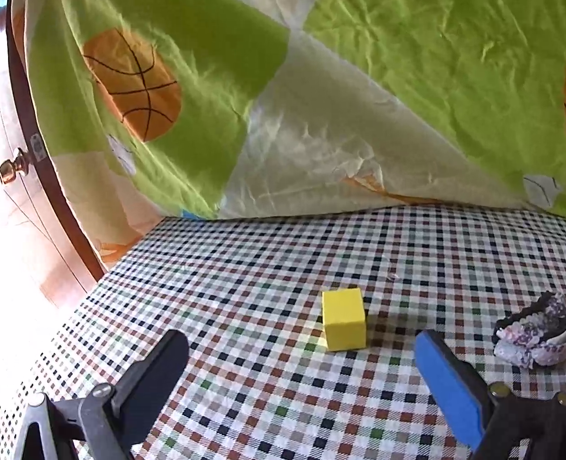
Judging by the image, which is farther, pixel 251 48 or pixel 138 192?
pixel 138 192

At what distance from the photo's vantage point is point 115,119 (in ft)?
0.895

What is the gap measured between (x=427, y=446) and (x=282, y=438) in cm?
7.9

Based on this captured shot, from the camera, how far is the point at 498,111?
0.164 m

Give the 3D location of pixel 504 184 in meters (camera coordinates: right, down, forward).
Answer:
(0.231, -0.055, 0.216)

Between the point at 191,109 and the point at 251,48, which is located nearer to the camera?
the point at 251,48

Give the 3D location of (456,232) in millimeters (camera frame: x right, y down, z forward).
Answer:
(167, -1, 227)

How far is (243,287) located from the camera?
0.756 ft

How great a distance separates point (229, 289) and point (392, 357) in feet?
0.479

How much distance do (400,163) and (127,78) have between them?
30.8cm

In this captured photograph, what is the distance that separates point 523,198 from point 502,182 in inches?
1.55

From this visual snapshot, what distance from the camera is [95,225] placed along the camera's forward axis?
1.270 ft

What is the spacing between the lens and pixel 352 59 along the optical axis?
20.0 cm

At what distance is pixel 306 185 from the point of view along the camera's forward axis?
0.277 metres

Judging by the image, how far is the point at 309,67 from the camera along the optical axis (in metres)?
0.220

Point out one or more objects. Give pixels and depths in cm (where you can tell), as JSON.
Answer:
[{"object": "bench", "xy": [263, 418], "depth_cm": 12.9}, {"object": "small purple-patterned pouch", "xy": [538, 335]}, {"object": "brass knob", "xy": [11, 170]}, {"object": "yellow cube", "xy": [344, 318], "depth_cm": 14.7}, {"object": "wooden door", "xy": [35, 199]}]

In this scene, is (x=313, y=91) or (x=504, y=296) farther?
(x=313, y=91)

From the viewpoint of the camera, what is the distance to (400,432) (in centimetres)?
10.4
